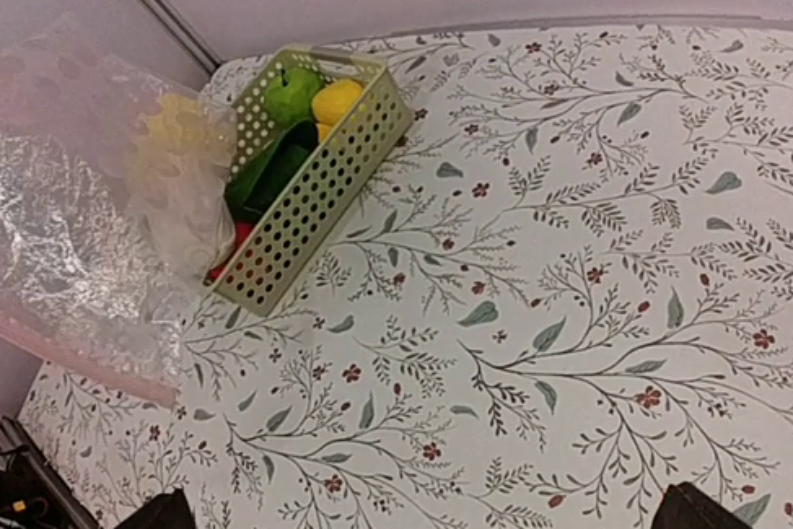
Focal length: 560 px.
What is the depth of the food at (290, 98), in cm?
67.2
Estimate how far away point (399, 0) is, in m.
0.68
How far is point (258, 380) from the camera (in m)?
0.51
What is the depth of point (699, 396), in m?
0.33
